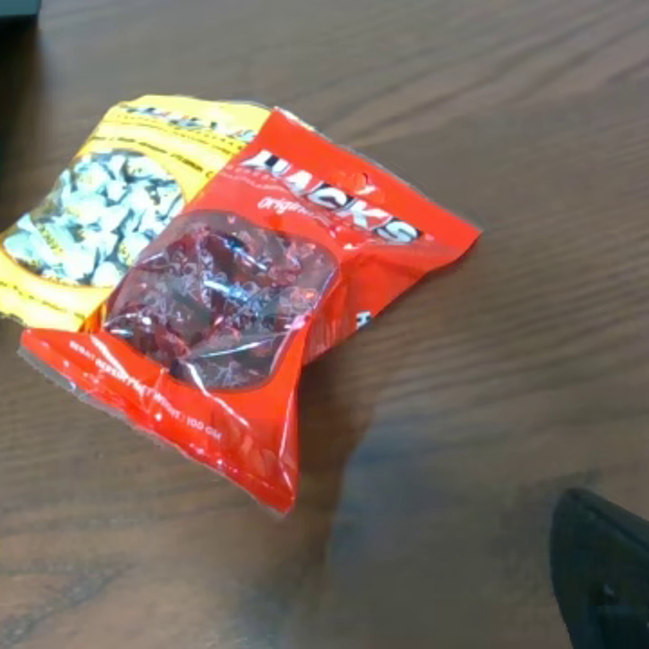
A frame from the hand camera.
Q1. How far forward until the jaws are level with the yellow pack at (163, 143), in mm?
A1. About 224 millimeters, forward only.

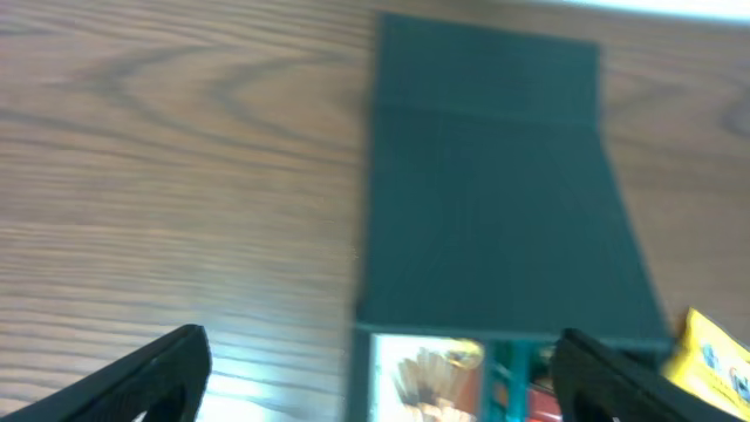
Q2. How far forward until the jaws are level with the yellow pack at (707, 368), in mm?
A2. About 144 millimeters, forward only.

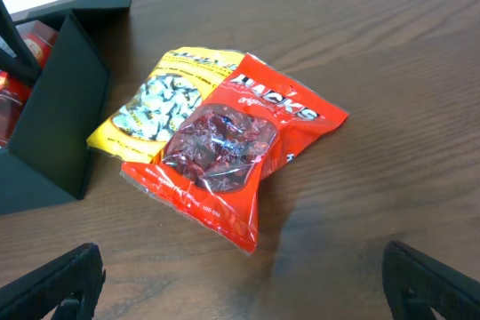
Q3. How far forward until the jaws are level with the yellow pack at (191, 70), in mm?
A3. About 224 millimeters, forward only.

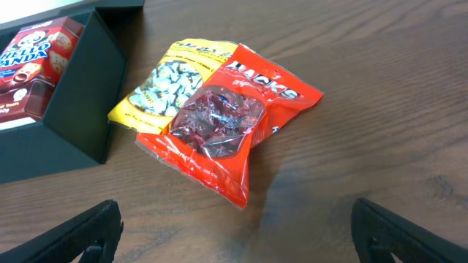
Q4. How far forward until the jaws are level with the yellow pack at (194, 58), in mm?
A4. About 224 millimeters, forward only.

